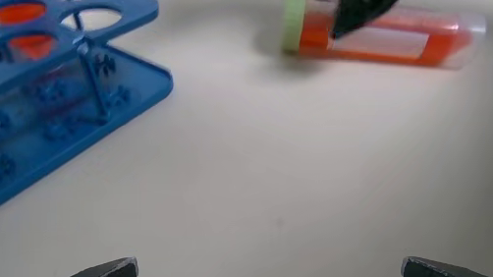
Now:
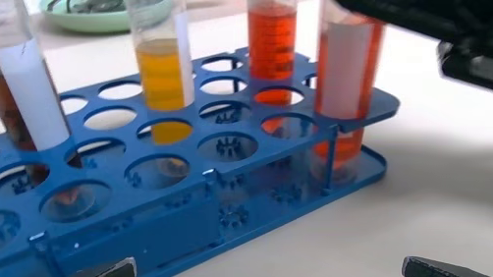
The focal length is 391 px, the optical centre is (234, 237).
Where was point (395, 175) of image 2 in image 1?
[184, 89]
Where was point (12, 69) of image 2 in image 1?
out of view
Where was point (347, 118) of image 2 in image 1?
[95, 28]
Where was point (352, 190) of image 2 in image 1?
[136, 112]
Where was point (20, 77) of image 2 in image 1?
out of view
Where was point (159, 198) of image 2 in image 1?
out of view
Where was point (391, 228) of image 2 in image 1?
[177, 146]
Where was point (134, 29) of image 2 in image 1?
out of view
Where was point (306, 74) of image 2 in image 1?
out of view
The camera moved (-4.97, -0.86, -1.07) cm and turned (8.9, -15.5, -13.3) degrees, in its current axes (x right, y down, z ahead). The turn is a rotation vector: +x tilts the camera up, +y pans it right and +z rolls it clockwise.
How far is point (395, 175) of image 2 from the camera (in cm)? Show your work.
Same point in image 1: (184, 89)
Lens distortion: small
With the camera's turn undone = (184, 89) rotated by (-8.9, 15.5, 13.3) degrees = (317, 158)
Shift in x = 317 - 395 = -78 px
Pixels from centre = 317 - 234 = 83 px
Depth = (focal length · move right - pixels from centre · move ahead) / shift = (391 · (-4.97) - 83 · (-1.07)) / (-78) = (-1943.27 - (-88.81)) / (-78) = -1854.46 / (-78) = 23.8 cm
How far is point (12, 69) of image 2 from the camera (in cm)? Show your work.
Same point in image 1: out of view, so can't triangulate
Depth by eye ≈ 16.2 cm
